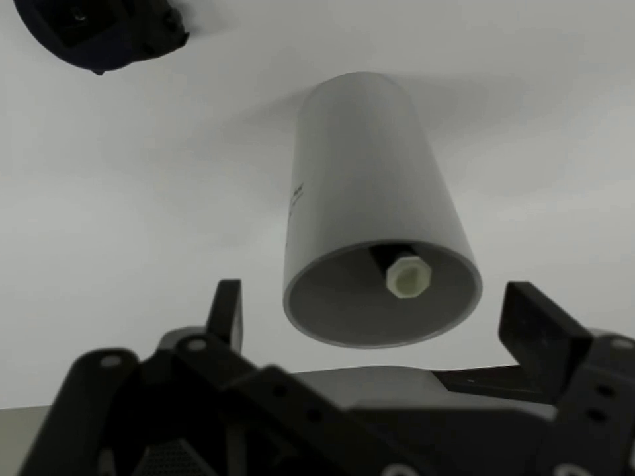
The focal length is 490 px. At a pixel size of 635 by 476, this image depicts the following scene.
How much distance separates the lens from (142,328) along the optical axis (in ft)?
1.55

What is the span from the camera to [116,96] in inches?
10.84

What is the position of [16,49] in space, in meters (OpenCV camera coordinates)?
(-0.161, -0.101, 0.250)

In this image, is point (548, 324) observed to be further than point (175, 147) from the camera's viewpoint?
No

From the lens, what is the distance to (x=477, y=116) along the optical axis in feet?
0.98

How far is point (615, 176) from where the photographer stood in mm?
344

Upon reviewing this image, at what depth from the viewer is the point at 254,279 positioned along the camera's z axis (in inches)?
16.50

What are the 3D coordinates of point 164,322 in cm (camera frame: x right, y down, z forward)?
(-15.1, 8.4, 46.9)

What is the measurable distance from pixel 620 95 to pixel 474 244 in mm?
143

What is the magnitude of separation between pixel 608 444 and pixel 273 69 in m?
0.24

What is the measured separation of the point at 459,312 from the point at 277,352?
0.32 meters

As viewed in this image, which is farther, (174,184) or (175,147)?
(174,184)

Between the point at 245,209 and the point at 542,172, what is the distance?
0.20m

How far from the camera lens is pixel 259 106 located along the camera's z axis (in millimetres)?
286

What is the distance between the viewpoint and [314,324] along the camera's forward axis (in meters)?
0.23

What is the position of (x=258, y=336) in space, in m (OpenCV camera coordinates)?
(-0.061, 0.102, 0.494)

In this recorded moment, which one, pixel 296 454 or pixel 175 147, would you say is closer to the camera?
pixel 296 454

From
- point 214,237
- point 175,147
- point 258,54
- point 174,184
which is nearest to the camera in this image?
point 258,54

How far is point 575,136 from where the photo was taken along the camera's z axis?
0.32 m

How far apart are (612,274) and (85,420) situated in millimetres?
455

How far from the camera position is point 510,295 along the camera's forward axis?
159 mm

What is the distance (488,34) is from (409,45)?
0.131 feet

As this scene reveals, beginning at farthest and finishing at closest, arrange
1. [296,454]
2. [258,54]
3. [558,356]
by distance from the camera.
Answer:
1. [258,54]
2. [558,356]
3. [296,454]
